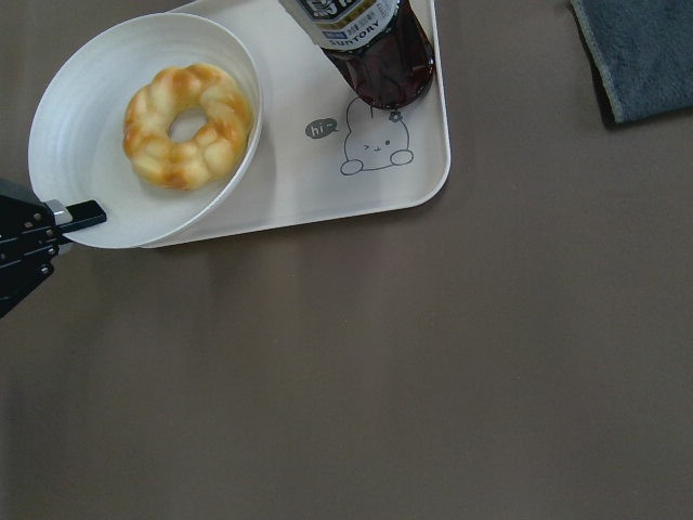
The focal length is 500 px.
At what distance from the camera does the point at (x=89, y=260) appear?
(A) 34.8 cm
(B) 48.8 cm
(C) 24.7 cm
B
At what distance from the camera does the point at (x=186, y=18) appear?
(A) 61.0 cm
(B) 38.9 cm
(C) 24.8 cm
B
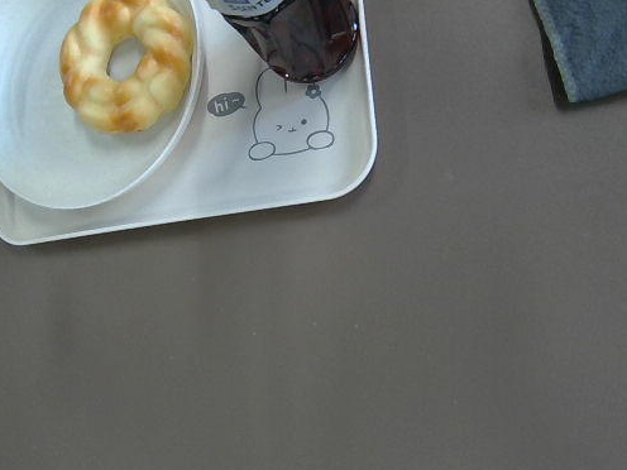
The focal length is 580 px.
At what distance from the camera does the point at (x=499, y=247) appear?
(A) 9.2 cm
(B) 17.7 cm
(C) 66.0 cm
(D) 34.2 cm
D
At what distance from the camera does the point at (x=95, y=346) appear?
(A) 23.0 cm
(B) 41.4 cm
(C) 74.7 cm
B
